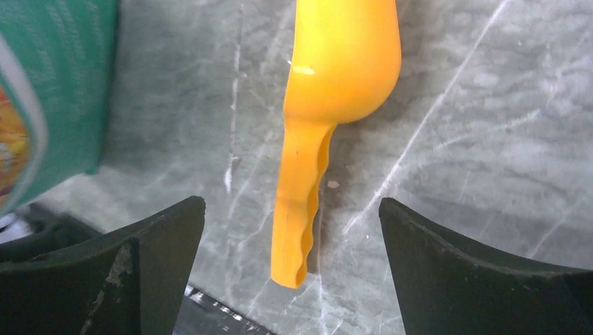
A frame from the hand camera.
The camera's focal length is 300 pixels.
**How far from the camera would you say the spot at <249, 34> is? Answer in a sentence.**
The camera is 21 centimetres from the spot at <249, 34>.

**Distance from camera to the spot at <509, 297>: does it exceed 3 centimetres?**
Yes.

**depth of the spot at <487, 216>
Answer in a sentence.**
The depth is 15 centimetres.

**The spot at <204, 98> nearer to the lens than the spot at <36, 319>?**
No.

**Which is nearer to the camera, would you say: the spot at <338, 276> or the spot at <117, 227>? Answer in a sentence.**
The spot at <338, 276> is nearer.

